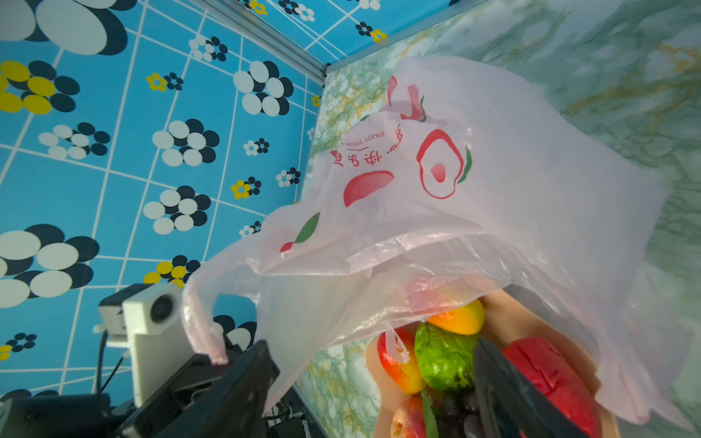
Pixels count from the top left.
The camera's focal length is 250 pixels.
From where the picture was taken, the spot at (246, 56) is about 595 mm away.
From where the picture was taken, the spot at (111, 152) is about 468 mm away.
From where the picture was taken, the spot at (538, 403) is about 61 mm away.
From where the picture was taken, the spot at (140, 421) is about 176 mm away.
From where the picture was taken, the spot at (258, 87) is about 623 mm away.
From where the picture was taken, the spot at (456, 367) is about 232 mm away.
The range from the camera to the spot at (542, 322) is 208 mm.
